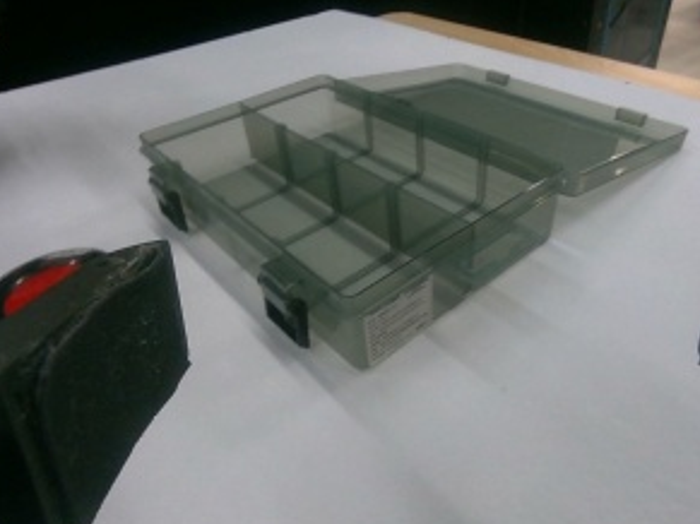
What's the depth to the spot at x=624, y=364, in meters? Approx. 0.192 m.
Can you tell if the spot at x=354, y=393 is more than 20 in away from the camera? No.
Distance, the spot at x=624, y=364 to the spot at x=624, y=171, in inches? Approx. 5.4 in.
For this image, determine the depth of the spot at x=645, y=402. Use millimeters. Approx. 177 mm.
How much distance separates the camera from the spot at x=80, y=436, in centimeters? Approx. 6.6 cm.
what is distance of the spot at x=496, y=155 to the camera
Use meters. Approx. 0.266 m.
